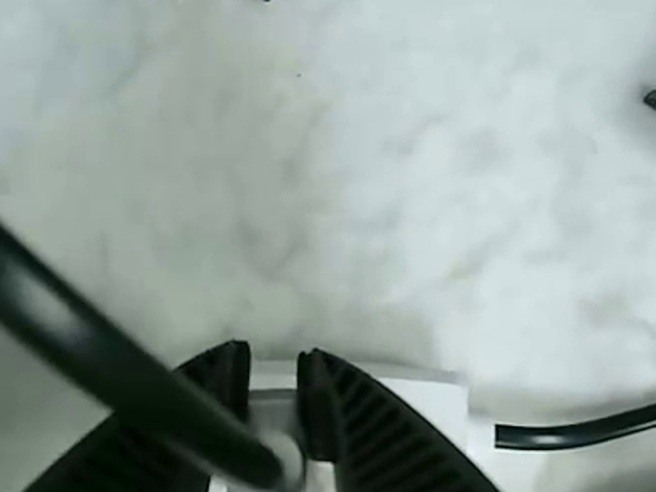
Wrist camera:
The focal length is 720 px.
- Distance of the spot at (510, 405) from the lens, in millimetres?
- 167 mm
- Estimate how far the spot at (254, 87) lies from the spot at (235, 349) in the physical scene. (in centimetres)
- 6.7 cm
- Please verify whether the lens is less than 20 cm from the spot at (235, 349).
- yes
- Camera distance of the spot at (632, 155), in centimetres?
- 17.9 cm
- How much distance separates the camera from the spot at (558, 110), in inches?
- 7.0 in
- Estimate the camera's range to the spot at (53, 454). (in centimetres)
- 15.2 cm
